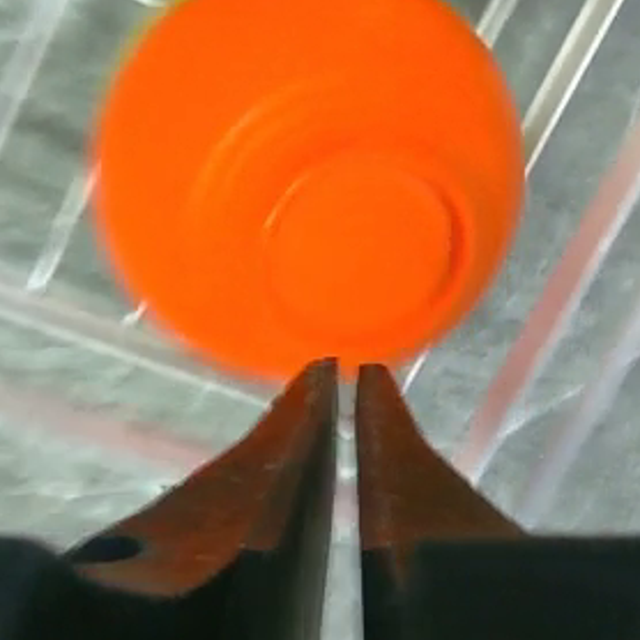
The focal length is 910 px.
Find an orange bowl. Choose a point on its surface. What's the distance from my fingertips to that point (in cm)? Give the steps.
Where the fingertips would meet: at (344, 381), depth ≈ 14.9 cm
Orange bowl: at (309, 146), depth ≈ 18.9 cm
Forward = object depth - fingertip depth = 18.9 - 14.9 = 4.0 cm
Right of the fingertips ≈ -0.9 cm
Down from the fingertips ≈ -4.4 cm
Straight-line distance = √(forward² + right² + down²) = √(4.0² + (-0.9)² + (-4.4)²) = 6.0 cm
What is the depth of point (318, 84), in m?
0.194
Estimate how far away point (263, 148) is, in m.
0.191
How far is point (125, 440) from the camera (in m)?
0.313
